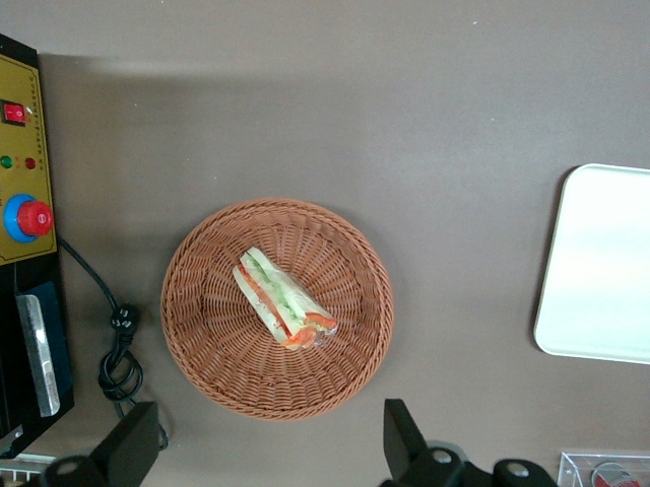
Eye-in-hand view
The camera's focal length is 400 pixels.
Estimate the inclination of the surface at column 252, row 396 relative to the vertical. 34°
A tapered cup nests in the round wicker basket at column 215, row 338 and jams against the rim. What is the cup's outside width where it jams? 27.1 cm
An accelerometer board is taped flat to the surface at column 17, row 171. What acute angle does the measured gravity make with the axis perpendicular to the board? 88°
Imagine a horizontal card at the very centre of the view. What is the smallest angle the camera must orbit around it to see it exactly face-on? 8°
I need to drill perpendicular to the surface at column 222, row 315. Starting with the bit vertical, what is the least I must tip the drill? 1°
